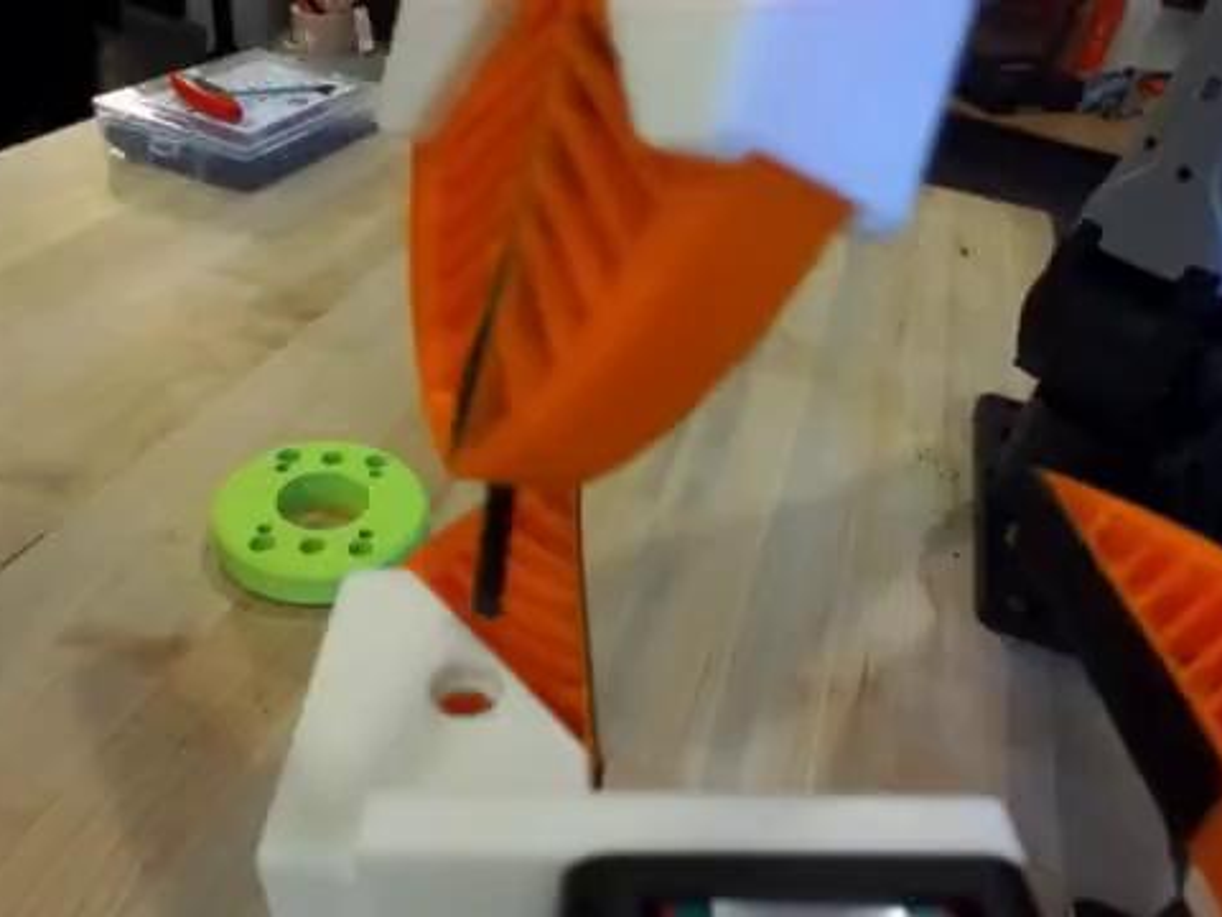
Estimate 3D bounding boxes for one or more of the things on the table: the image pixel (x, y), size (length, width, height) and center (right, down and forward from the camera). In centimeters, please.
- lime green plastic disc: [288, 526]; [8.5, 8.1, 2.0]; [-12.3, 2.9, 38.8] cm

